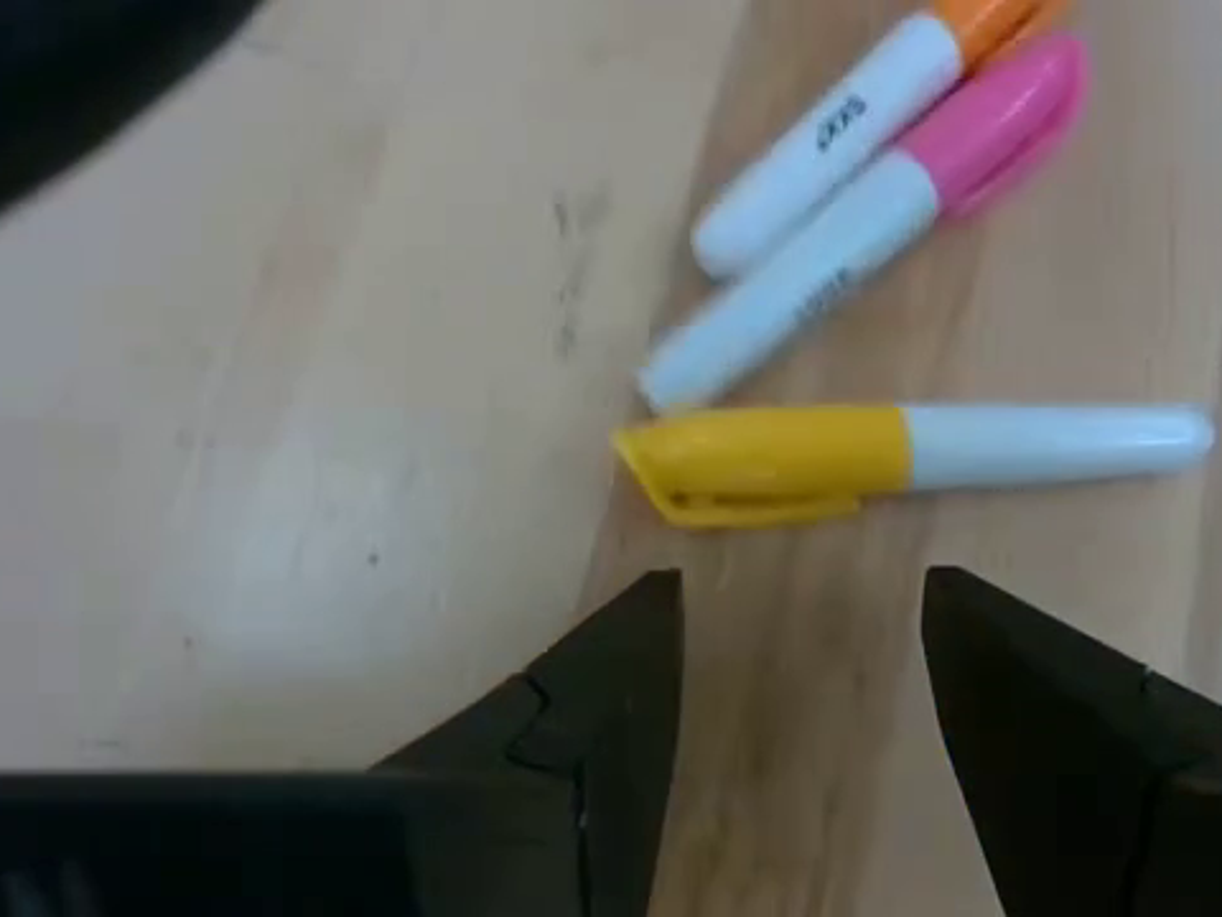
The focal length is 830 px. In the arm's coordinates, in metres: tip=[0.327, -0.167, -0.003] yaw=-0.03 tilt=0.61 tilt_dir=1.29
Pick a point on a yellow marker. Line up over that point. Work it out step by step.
Yellow marker: at (762, 467)
Spot straight below the gripper: (802, 612)
Error right in the image ≈ -0.008 m
Error up in the image ≈ 0.018 m
Image right, in the arm's axes = (cos(yaw), sin(yaw)) = (cos(-0.03), sin(-0.03)) = (1.000, -0.030)
Image up, in the arm's axes = (-sin(yaw), cos(yaw)) = (0.030, 1.000)
Move = error right × image right + error up × image up = -0.008 × (1.000, -0.030) + 0.018 × (0.030, 1.000) = (-0.007, 0.018) m
Goal = tip + move = (0.327, -0.167) + (-0.007, 0.018) = (0.320, -0.149) m
Distance to move = √((-0.007)² + 0.018²) = 0.019 m
Lined up before moving (within 0.02 m)? 0.019 < 0.02, so yes
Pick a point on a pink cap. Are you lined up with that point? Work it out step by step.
Pink cap: at (981, 141)
Spot straight below the gripper: (802, 612)
Error right in the image ≈ 0.025 m
Error up in the image ≈ 0.068 m
Image right, in the arm's axes = (cos(yaw), sin(yaw)) = (cos(-0.03), sin(-0.03)) = (1.000, -0.030)
Image up, in the arm's axes = (-sin(yaw), cos(yaw)) = (0.030, 1.000)
Move = error right × image right + error up × image up = 0.025 × (1.000, -0.030) + 0.068 × (0.030, 1.000) = (0.027, 0.067) m
Goal = tip + move = (0.327, -0.167) + (0.027, 0.067) = (0.354, -0.100) m
Distance to move = √(0.027² + 0.067²) = 0.072 m
Lined up (within 0.02 m)? 0.072 ≥ 0.02, so no
